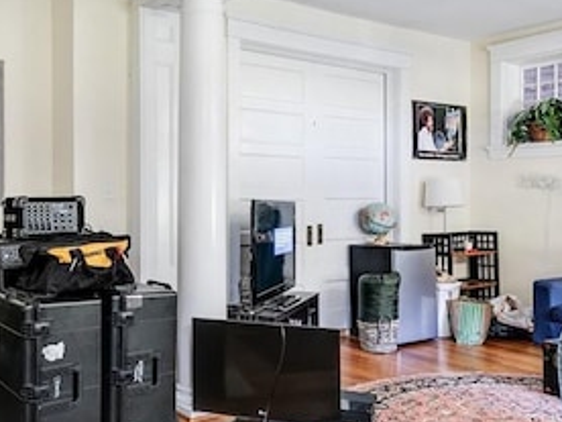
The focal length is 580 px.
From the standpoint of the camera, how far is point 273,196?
4.80 m

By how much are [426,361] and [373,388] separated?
2.69ft

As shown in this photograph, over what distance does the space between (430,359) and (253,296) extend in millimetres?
1560

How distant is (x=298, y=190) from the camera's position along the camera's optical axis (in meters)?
4.98

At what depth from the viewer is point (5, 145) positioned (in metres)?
3.64

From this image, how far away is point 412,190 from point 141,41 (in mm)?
3055

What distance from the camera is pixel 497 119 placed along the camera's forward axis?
5.89m

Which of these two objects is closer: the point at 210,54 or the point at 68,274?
the point at 68,274

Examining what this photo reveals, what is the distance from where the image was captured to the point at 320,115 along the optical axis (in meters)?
5.16

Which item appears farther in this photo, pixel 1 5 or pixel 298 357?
pixel 1 5

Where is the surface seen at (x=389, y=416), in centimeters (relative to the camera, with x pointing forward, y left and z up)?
(332, -57, -111)

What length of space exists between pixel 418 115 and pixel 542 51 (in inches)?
46.4

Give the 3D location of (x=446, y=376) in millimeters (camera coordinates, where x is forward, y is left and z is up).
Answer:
(4119, -1079, -1097)

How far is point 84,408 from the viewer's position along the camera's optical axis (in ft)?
8.23

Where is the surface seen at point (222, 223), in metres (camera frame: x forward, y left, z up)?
(3.30, 0.34, -0.07)

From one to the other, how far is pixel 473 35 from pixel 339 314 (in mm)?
3004

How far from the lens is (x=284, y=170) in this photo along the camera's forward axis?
4874 millimetres

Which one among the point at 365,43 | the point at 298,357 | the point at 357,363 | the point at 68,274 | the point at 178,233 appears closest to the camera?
the point at 68,274

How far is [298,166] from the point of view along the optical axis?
4979 millimetres

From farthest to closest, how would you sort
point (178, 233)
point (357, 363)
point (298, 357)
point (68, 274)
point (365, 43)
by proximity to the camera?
point (365, 43), point (357, 363), point (178, 233), point (298, 357), point (68, 274)

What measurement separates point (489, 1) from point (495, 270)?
2.53 m

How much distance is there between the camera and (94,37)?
3.59 m
